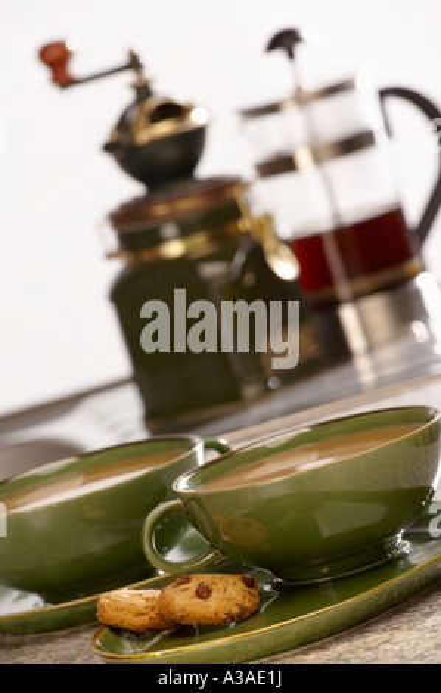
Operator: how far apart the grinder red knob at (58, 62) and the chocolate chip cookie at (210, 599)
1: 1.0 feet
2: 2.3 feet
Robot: 2: 2.3 feet
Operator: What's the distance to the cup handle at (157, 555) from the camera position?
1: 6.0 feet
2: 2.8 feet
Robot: 2: 2.8 feet
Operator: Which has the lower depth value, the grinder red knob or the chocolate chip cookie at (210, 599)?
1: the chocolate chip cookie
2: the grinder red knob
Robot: 1: the chocolate chip cookie
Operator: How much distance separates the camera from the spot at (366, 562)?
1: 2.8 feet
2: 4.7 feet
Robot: 1: 2.8 feet
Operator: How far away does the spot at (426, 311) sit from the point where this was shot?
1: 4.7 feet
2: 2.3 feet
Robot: 1: 4.7 feet
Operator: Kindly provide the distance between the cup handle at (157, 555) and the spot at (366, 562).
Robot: 0.3 feet
